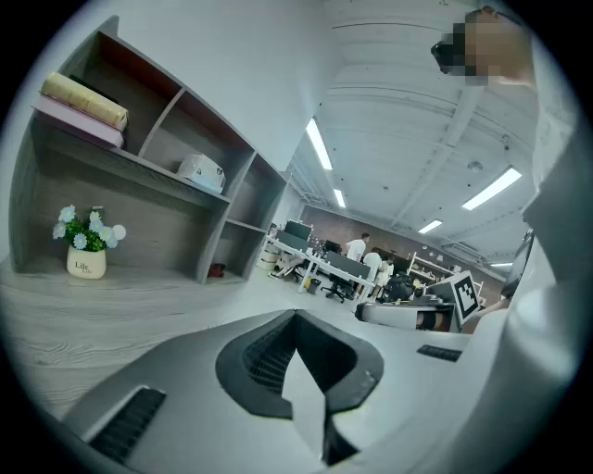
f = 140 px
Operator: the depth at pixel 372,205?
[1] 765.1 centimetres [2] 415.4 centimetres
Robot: 2
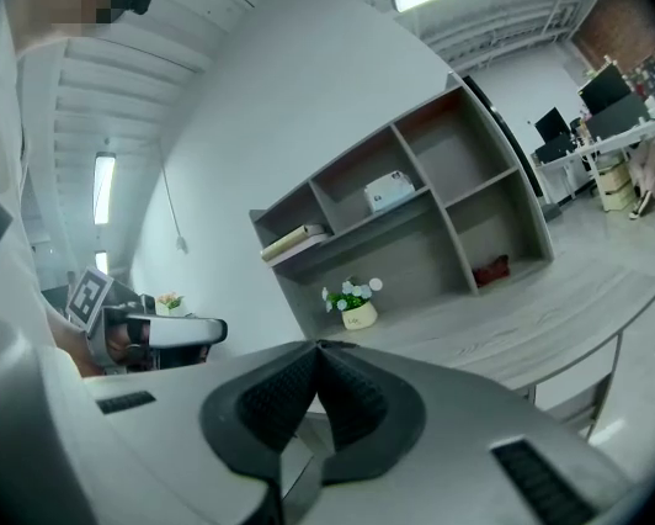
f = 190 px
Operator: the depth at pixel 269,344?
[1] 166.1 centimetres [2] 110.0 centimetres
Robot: 2
